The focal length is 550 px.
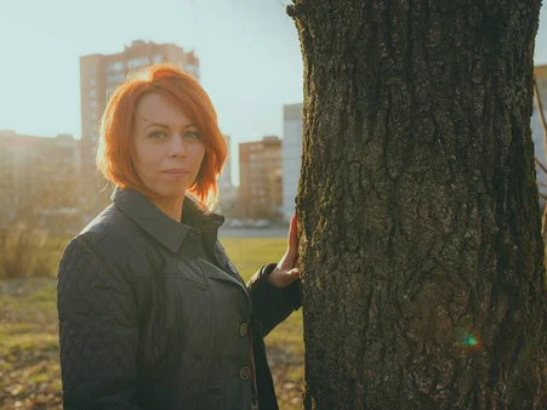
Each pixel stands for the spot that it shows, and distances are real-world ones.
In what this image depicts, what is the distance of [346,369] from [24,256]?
12.9 meters

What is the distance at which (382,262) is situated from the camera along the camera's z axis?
5.39 ft

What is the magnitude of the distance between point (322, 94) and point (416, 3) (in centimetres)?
38

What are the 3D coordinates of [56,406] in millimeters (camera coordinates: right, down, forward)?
(-1753, 1631, 4363)

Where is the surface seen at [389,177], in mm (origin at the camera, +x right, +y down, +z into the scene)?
(338, -79, 1621)

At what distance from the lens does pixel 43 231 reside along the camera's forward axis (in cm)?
1313

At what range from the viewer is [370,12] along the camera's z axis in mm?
1641

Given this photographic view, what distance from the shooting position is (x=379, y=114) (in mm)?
1634

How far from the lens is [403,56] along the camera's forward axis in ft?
5.26

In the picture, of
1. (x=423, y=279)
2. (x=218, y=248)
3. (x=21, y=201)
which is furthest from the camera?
(x=21, y=201)

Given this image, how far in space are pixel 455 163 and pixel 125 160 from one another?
1.04m

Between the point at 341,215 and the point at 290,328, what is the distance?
6.09m

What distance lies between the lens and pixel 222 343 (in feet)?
5.82

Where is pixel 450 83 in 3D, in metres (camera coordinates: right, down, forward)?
(0.50, -0.34, 1.58)

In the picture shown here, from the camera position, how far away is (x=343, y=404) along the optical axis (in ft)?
5.72

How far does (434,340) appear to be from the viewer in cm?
160

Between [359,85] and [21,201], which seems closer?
[359,85]

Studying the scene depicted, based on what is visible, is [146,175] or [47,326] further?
[47,326]

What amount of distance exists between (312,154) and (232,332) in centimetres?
65

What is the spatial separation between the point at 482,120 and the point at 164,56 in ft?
4.21

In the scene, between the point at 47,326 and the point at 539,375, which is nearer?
the point at 539,375

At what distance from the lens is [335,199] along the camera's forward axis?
1738 mm

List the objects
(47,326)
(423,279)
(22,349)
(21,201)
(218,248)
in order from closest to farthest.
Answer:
1. (423,279)
2. (218,248)
3. (22,349)
4. (47,326)
5. (21,201)
